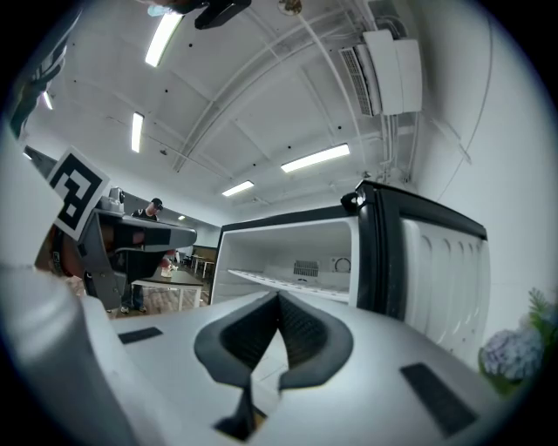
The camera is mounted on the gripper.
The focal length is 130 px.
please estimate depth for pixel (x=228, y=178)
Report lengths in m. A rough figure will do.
Approx. 3.78 m
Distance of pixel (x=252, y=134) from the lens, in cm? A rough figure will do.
Approx. 234 cm
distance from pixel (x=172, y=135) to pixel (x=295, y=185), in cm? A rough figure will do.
Approx. 349 cm
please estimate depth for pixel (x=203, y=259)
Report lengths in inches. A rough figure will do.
Approx. 200 in
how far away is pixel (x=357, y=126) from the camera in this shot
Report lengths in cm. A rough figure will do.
Approx. 149 cm
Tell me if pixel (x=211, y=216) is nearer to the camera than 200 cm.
No
